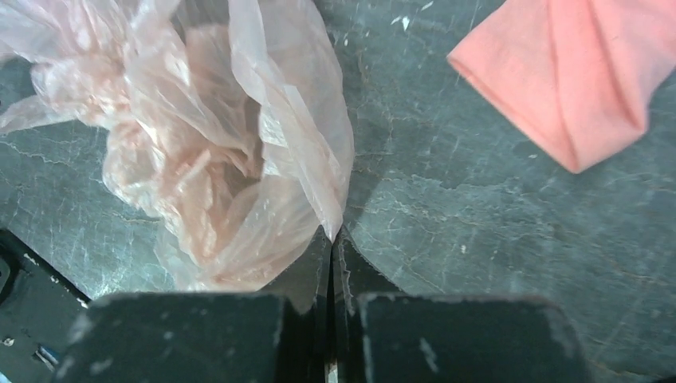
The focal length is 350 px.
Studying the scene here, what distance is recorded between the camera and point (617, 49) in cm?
19.5

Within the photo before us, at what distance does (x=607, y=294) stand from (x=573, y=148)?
0.317ft

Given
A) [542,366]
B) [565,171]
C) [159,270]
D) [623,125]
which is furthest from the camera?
[159,270]

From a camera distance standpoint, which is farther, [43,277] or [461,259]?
[43,277]

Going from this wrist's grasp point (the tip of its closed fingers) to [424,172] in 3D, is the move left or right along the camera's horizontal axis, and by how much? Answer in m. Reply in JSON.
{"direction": "right", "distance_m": 0.062}

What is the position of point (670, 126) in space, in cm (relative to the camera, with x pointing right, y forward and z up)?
(19.9, 20.4, 3.9)

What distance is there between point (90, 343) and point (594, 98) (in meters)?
0.256

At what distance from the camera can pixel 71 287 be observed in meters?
0.310

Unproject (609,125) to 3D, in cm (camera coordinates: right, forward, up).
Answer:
(15.8, 19.7, 3.9)

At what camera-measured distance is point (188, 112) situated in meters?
0.219

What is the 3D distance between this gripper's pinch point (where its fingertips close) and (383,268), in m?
0.110

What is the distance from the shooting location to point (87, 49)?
0.271 m

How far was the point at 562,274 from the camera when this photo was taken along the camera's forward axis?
22.1cm

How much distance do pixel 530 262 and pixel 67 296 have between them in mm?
384

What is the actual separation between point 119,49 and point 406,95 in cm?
22.2

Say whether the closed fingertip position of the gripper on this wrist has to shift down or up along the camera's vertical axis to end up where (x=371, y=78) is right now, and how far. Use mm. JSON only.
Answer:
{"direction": "up", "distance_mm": 96}

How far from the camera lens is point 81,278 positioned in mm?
306

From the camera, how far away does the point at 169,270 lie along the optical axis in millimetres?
285

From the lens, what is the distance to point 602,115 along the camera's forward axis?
0.200m

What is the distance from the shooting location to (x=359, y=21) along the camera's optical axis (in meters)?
0.240

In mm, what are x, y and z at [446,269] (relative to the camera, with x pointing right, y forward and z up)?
(76, 237, -53)

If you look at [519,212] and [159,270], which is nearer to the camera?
[519,212]

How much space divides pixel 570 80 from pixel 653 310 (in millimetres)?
151

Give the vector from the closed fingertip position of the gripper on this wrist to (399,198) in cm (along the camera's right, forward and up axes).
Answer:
(4.6, 9.2, 1.3)

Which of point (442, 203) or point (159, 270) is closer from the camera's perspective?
point (442, 203)

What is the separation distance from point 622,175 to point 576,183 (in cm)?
2.6

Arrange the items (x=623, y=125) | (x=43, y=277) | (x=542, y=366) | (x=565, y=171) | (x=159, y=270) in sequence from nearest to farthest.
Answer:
(x=542, y=366)
(x=623, y=125)
(x=565, y=171)
(x=159, y=270)
(x=43, y=277)
